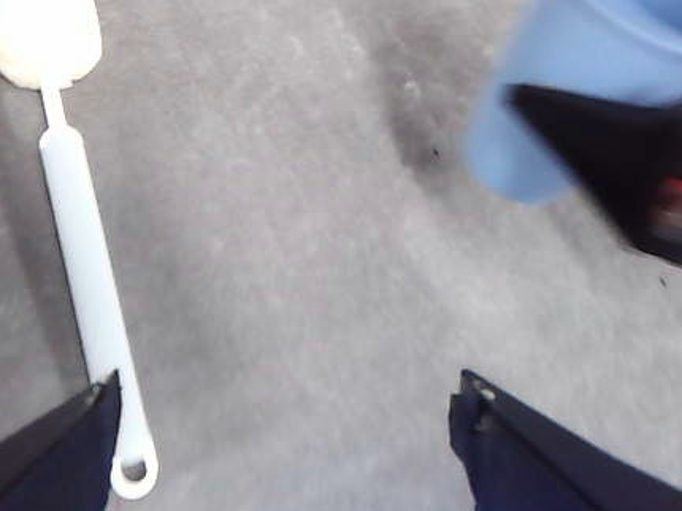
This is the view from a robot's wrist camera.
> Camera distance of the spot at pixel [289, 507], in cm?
31.9 centimeters
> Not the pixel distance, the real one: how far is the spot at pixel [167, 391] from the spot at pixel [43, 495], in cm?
22.9 centimeters
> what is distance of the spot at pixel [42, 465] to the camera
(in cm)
9.4 centimeters
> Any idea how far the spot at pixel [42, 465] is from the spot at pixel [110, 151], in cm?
28.7 centimeters
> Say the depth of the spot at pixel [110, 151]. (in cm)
35.8 centimeters
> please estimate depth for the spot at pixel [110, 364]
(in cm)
30.4 centimeters
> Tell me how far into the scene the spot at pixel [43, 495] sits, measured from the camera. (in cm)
9.4 centimeters
